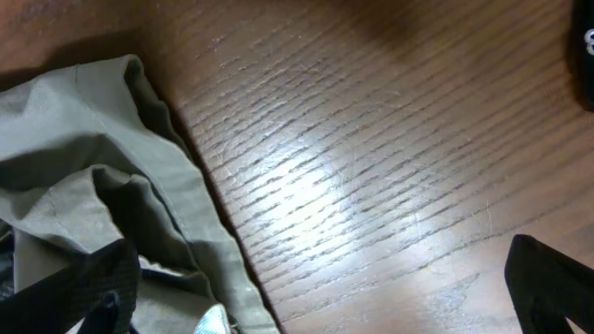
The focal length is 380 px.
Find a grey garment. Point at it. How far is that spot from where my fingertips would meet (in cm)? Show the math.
Where the fingertips would meet: pixel (318, 269), depth ≈ 9.5 cm
Grey garment: pixel (73, 164), depth ≈ 14.0 cm
Ahead = object depth − fingertip depth = 14.0 − 9.5 = 4.5 cm
Right of the fingertips ≈ -9.2 cm
Down from the fingertips ≈ -2.3 cm
Distance = √(ahead² + right² + down²) = √(4.5² + (-9.2)² + (-2.3)²) = 10.5 cm
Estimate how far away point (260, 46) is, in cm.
12.6
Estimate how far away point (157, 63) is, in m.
0.127
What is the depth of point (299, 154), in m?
0.142
